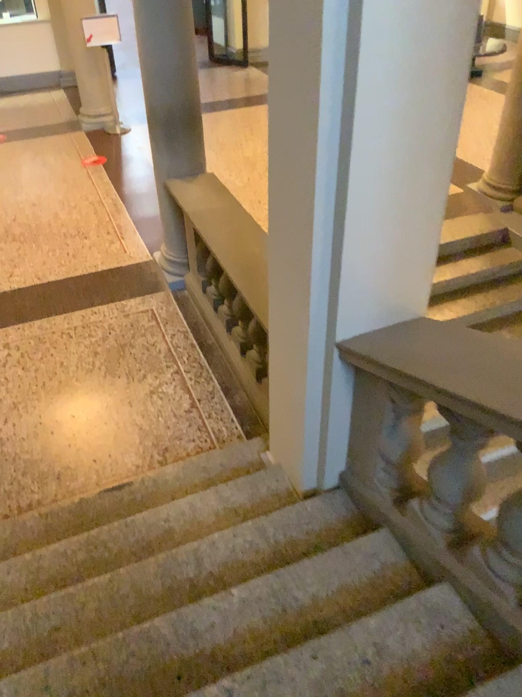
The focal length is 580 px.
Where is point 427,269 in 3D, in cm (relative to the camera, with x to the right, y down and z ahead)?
(56, -24, 192)

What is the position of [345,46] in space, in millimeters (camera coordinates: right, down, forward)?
(222, -766, 1499)

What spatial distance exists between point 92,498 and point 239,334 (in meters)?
1.33

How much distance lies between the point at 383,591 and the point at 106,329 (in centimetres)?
291

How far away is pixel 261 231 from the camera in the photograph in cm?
344

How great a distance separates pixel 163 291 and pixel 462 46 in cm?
334

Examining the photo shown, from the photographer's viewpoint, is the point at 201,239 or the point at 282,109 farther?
the point at 201,239

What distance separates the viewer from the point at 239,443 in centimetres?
329

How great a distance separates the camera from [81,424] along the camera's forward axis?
11.4 feet

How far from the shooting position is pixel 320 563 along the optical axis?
2102 mm

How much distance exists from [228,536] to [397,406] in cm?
92

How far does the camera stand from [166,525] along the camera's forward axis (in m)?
2.58

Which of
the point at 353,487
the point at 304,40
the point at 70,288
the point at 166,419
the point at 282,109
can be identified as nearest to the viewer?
the point at 304,40

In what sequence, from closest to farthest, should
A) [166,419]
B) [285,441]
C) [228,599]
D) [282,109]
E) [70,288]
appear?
[282,109]
[228,599]
[285,441]
[166,419]
[70,288]

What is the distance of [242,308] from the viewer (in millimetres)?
3609

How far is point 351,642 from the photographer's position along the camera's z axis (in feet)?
5.72

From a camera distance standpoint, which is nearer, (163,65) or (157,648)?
(157,648)

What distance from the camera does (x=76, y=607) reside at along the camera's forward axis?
2100mm

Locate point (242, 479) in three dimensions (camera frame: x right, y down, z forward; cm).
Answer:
(-9, 68, 285)

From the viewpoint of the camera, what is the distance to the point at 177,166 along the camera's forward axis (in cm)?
418

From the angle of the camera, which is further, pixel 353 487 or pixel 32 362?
pixel 32 362

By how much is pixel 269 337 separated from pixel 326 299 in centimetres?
55

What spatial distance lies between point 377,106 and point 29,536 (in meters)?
2.33
